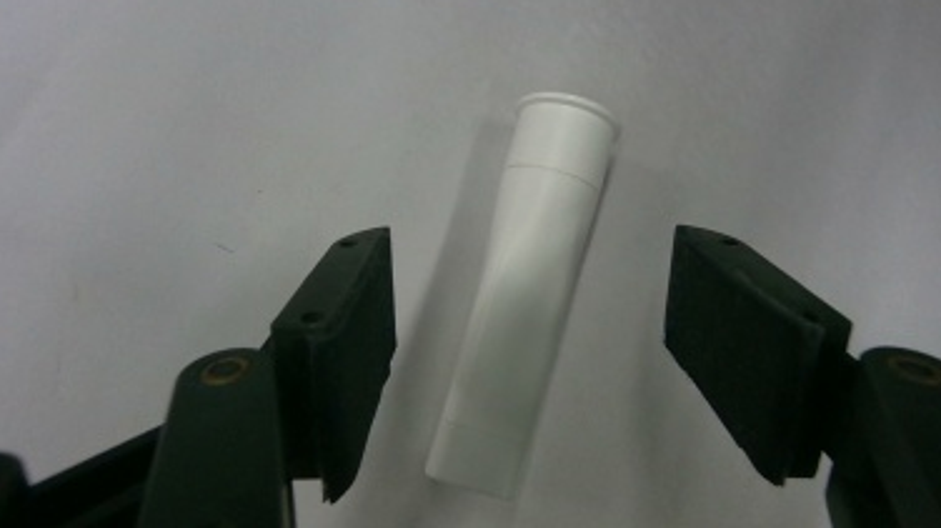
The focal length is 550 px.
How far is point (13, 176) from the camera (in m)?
0.137
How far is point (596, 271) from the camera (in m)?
0.143
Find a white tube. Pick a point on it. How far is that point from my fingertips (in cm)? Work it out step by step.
Where the fingertips would meet: at (534, 264), depth ≈ 11.4 cm
White tube: at (526, 304), depth ≈ 11.8 cm
Ahead = object depth - fingertip depth = 11.8 - 11.4 = 0.4 cm
Right of the fingertips ≈ -0.1 cm
Down from the fingertips ≈ 0.9 cm
Straight-line distance = √(ahead² + right² + down²) = √(0.4² + (-0.1)² + 0.9²) = 1.0 cm
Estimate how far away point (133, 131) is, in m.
0.142
